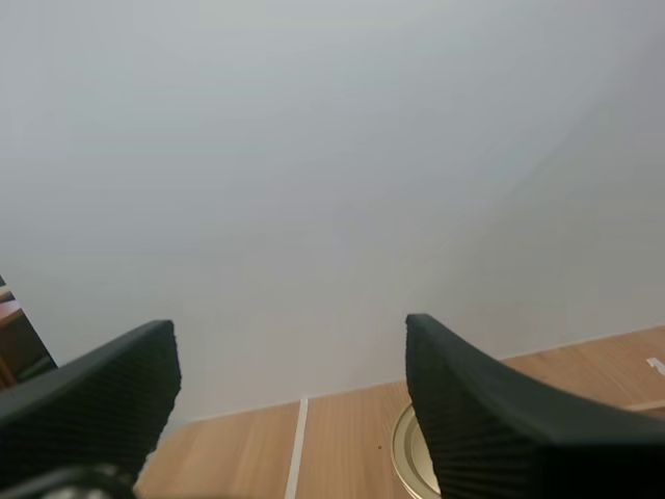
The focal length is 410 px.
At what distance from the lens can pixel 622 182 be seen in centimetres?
48.1

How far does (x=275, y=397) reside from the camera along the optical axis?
1.944ft

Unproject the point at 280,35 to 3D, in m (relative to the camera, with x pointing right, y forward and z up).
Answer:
(-0.066, 0.440, 0.233)

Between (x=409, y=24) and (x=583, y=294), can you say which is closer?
(x=409, y=24)

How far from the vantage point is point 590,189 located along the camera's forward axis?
48.5 cm

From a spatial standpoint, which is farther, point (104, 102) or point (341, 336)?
point (341, 336)

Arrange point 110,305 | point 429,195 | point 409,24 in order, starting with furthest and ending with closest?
point 110,305, point 429,195, point 409,24

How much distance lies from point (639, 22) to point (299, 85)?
37.1 cm

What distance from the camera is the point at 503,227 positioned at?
1.648 feet

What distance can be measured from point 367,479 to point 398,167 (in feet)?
1.156

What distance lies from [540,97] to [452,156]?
11.6 centimetres

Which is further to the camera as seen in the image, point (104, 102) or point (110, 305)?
point (110, 305)

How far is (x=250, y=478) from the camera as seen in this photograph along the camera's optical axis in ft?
1.570

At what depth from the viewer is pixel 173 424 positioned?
61.1 cm

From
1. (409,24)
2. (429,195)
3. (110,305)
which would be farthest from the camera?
(110,305)

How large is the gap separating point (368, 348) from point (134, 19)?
48.7cm

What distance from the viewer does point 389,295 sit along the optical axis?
1.757 feet

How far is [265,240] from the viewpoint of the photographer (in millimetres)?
516

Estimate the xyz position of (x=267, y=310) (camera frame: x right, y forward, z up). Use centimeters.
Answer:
(-9.8, 54.7, -8.4)

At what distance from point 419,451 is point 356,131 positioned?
34.3 centimetres

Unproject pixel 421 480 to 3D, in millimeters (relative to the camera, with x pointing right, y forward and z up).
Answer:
(68, 336, -195)

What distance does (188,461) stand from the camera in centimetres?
53.4

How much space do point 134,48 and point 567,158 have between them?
1.682 feet
